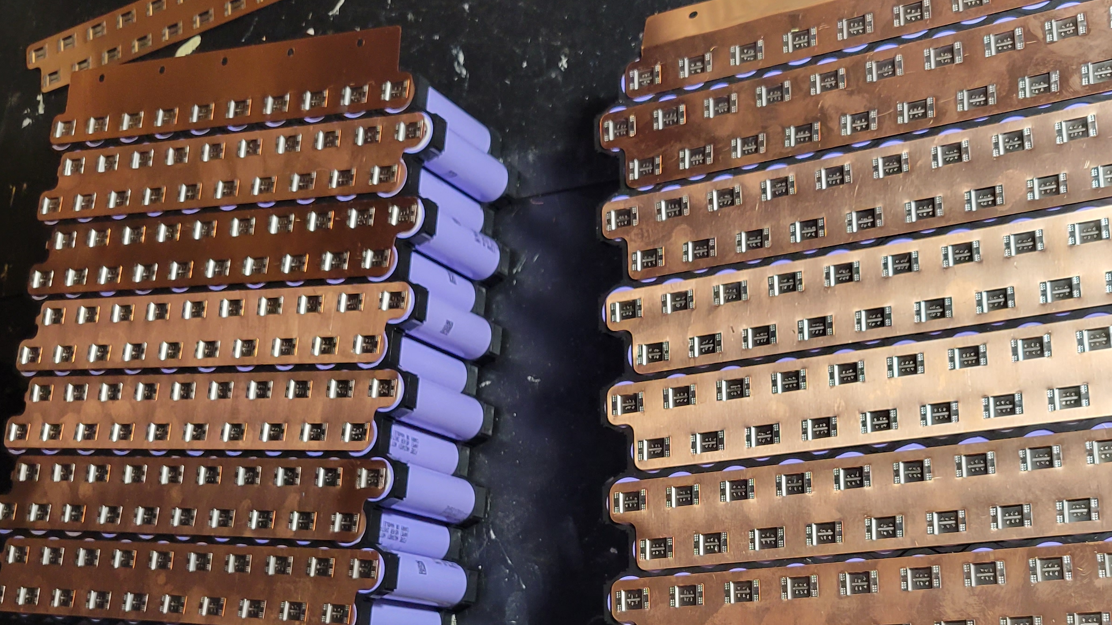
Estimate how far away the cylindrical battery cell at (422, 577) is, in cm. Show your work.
Opposite edges: (385, 575), (476, 590)
Actual span ≈ 4.1 cm
Span in the image = √((476 - 385)² + (590 - 575)²) = 92 px
Focal length ≈ 1410 px
Depth = focal length · actual span / span in the image = 1410 · 4.1 / 92 = 62.8 cm
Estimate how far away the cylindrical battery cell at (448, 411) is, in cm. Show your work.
Opposite edges: (401, 397), (493, 430)
Actual span ≈ 4.3 cm
Span in the image = √((493 - 401)² + (430 - 397)²) = 98 px
Depth = focal length · actual span / span in the image = 1410 · 4.3 / 98 = 61.9 cm
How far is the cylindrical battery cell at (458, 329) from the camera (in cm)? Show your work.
Opposite edges: (415, 311), (499, 350)
Actual span ≈ 4.2 cm
Span in the image = √((499 - 415)² + (350 - 311)²) = 93 px
Depth = focal length · actual span / span in the image = 1410 · 4.2 / 93 = 63.7 cm
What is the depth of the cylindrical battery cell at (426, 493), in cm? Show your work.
Opposite edges: (392, 484), (484, 508)
Actual span ≈ 4.3 cm
Span in the image = √((484 - 392)² + (508 - 484)²) = 95 px
Depth = focal length · actual span / span in the image = 1410 · 4.3 / 95 = 63.8 cm
